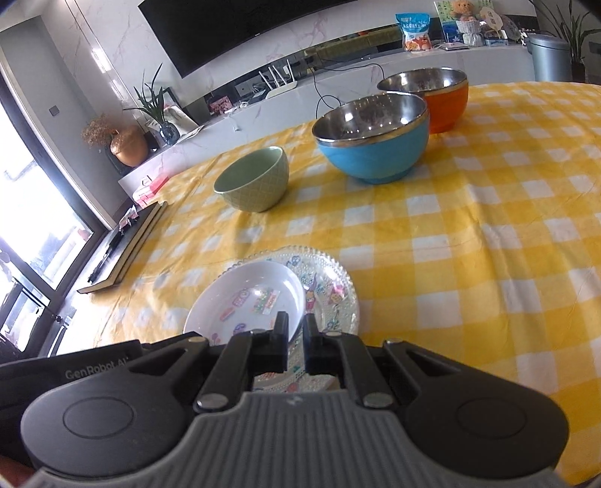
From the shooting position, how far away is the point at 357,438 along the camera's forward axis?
1.73 inches

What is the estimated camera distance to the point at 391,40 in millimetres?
1237

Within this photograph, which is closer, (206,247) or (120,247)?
(206,247)

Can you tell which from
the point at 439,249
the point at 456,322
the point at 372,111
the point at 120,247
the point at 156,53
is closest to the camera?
the point at 456,322

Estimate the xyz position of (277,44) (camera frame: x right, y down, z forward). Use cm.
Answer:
(-11.4, -126.7, 135.6)

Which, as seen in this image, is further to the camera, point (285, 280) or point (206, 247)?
point (206, 247)

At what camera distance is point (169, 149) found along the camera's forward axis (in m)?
1.771

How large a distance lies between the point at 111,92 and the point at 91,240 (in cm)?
133.6

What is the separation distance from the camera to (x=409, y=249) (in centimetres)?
21.3

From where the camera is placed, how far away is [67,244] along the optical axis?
204.4 cm

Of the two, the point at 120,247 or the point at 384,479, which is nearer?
the point at 384,479

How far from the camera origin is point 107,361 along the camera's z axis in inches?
3.64

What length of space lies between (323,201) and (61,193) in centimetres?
263.0

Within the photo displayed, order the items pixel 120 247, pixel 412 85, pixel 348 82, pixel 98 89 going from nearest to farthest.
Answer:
pixel 412 85 → pixel 120 247 → pixel 348 82 → pixel 98 89

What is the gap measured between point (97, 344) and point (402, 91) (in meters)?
0.552

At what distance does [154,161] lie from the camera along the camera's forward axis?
73.51 inches

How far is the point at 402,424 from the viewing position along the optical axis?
0.047 meters

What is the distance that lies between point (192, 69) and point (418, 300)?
6.279 ft

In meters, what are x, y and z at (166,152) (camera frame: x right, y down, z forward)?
(-0.935, -0.731, 1.794)

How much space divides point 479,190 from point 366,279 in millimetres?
142

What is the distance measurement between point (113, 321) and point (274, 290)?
29.0 cm

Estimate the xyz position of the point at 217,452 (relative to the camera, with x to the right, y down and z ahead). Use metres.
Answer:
(-0.014, 0.036, 0.040)

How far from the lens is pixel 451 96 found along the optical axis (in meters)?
0.254
